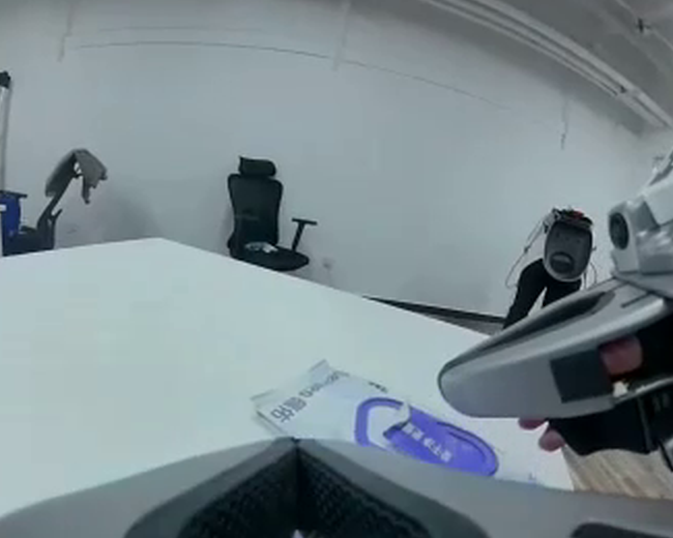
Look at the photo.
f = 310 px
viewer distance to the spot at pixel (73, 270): 429 mm
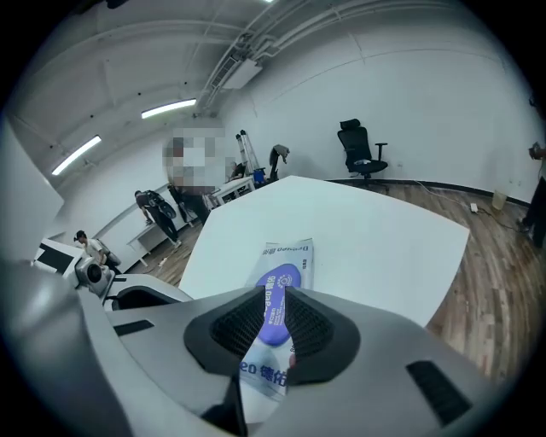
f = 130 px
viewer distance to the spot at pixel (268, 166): 3462 mm
